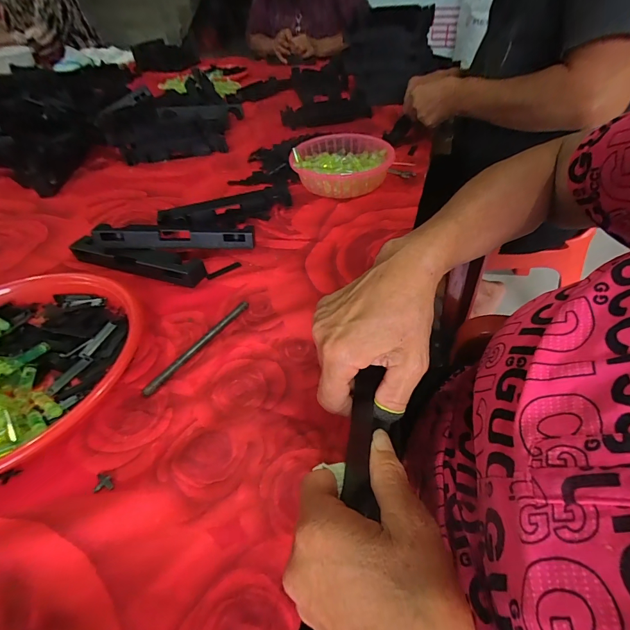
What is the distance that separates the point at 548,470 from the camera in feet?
0.53

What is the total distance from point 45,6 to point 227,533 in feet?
6.51

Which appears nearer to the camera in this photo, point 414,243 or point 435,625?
point 435,625

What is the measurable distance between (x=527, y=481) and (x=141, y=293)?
1.445 ft

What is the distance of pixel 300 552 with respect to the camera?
0.562 feet

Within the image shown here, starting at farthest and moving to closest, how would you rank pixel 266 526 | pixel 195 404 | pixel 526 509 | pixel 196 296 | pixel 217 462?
1. pixel 196 296
2. pixel 195 404
3. pixel 217 462
4. pixel 266 526
5. pixel 526 509

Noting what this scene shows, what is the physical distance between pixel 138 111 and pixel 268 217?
46.9 centimetres

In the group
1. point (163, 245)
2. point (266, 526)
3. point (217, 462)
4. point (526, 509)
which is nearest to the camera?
point (526, 509)

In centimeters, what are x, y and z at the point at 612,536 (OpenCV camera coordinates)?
(11.8, 8.8, 13.3)

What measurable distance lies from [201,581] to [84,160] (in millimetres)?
875

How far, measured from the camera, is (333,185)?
56.8 centimetres

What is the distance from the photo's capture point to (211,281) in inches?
18.34

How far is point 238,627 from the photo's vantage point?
0.22 m

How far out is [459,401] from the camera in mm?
284

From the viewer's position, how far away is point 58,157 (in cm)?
81.0

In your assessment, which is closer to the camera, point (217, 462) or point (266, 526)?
point (266, 526)

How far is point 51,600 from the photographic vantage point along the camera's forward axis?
0.25 m

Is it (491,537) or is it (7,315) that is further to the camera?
(7,315)

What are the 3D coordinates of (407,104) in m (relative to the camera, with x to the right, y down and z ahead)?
(0.193, -0.430, 0.732)

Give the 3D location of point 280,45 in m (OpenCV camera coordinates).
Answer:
(-0.117, -0.959, 1.322)

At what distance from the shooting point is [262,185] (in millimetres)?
655

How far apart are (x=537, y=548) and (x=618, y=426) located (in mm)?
66

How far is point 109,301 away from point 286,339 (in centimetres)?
22.0
